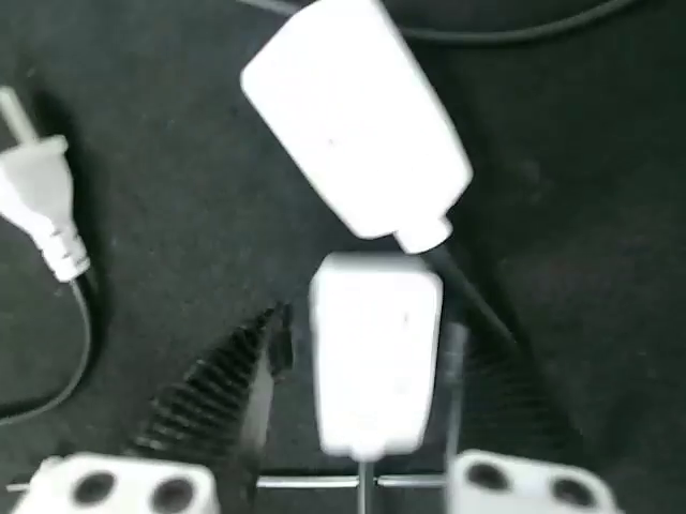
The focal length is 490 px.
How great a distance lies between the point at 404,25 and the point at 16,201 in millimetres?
109

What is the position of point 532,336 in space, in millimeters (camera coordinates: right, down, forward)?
(58, 26, 145)

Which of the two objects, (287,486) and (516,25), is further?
(287,486)

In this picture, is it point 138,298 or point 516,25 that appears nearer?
point 516,25

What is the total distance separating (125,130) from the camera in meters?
0.135

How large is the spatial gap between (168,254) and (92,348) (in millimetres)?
48

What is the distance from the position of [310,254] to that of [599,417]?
104 mm

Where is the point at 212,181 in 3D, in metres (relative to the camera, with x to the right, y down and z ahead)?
(-0.035, -0.019, 0.137)

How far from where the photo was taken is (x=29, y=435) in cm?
18.6

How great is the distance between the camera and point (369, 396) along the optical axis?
0.131 meters

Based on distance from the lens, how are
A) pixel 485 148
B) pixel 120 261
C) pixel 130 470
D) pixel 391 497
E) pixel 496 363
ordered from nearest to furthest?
1. pixel 130 470
2. pixel 496 363
3. pixel 485 148
4. pixel 120 261
5. pixel 391 497

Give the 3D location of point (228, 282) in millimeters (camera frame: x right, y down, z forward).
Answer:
(-33, 10, 149)

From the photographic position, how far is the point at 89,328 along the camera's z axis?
16.2 cm

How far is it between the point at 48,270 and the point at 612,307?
17.0 cm

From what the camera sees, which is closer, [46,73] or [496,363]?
[496,363]

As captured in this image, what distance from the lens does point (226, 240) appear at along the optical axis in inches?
5.67

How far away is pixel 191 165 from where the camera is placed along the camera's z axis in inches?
5.36

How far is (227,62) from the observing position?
125 millimetres

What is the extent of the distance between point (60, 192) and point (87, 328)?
5.0 cm

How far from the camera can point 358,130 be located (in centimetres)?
10.9

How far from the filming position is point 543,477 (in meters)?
0.075

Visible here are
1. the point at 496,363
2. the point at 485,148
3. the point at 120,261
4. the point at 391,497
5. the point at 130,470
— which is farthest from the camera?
the point at 391,497

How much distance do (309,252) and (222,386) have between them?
54 mm
